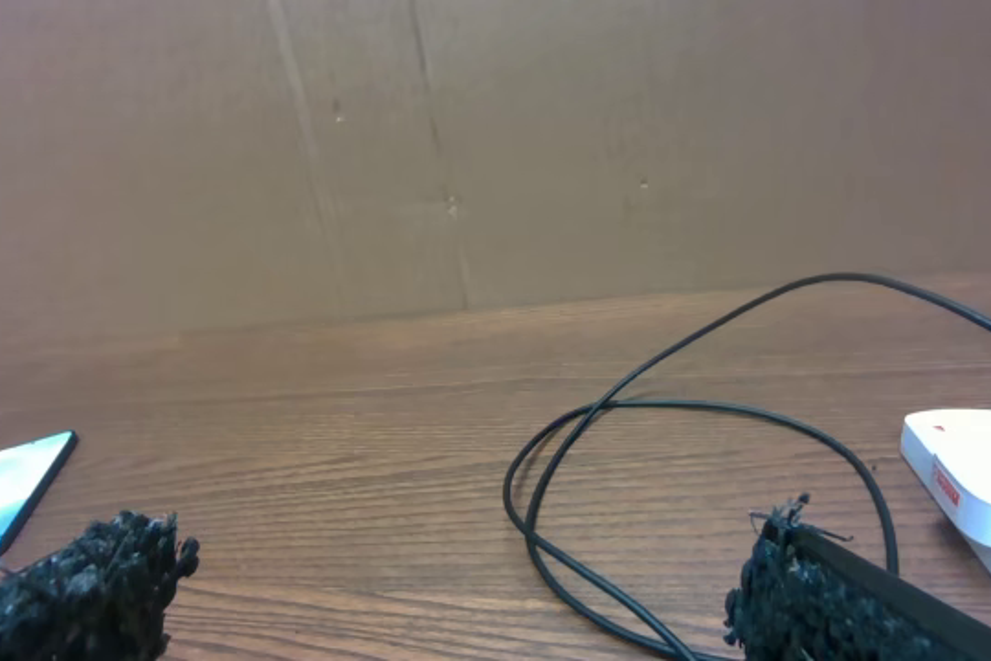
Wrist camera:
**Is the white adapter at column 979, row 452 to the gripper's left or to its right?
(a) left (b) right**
b

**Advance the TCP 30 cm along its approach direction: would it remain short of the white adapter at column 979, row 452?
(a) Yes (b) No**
b

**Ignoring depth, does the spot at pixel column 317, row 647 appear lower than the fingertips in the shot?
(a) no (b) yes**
b

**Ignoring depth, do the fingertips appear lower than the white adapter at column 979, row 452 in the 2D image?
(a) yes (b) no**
a

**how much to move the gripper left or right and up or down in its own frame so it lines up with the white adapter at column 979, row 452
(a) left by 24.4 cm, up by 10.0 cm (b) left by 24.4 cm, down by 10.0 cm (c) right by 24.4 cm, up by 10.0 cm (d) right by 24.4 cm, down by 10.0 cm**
d

